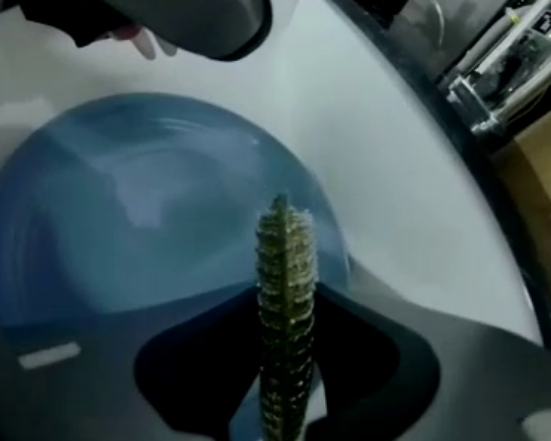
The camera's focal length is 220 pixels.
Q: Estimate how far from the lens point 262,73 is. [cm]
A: 21.8 cm
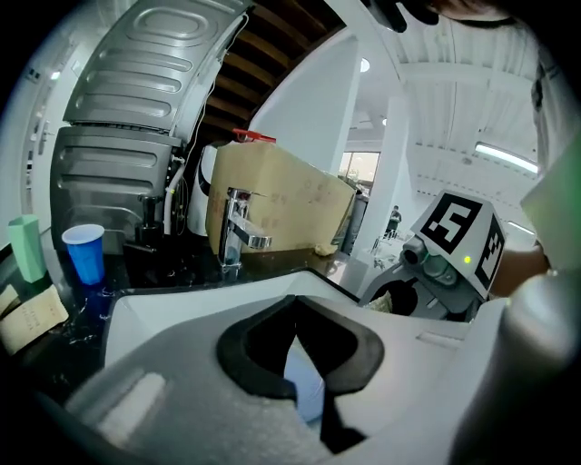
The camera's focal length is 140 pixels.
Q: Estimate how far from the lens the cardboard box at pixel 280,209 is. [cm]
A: 39.8 cm
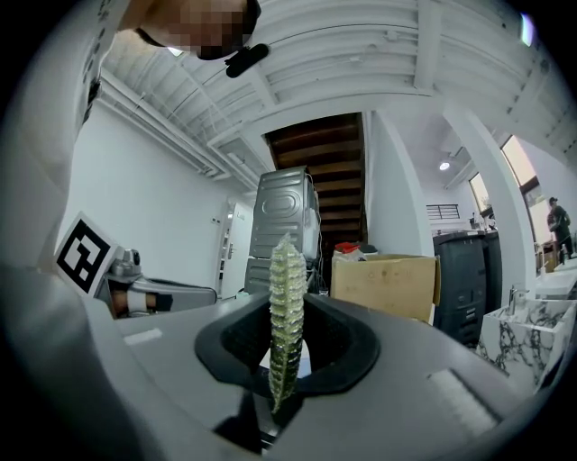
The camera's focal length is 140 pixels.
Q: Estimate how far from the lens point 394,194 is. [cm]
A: 103.5 cm
